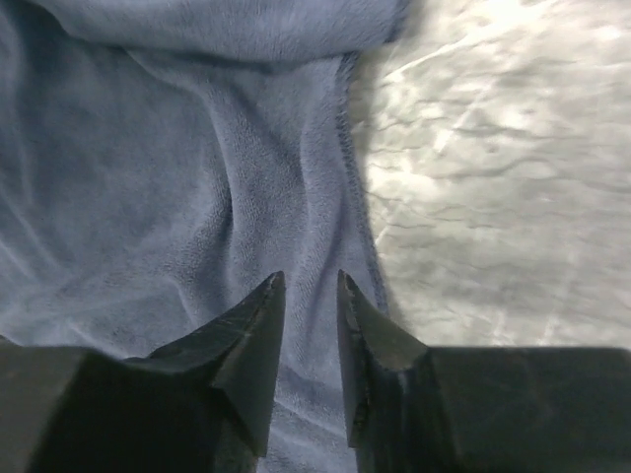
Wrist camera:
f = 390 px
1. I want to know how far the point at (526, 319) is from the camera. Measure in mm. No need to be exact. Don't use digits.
one hundred eighty-nine millimetres
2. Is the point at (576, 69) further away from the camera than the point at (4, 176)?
no
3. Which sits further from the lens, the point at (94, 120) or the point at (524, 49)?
the point at (94, 120)
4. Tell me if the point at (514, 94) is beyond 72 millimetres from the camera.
yes
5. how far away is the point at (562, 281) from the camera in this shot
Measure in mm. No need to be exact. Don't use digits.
one hundred seventy-nine millimetres
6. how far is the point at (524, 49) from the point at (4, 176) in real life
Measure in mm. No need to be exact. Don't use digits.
two hundred eighty-four millimetres
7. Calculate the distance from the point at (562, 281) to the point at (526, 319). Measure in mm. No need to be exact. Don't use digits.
twenty-five millimetres
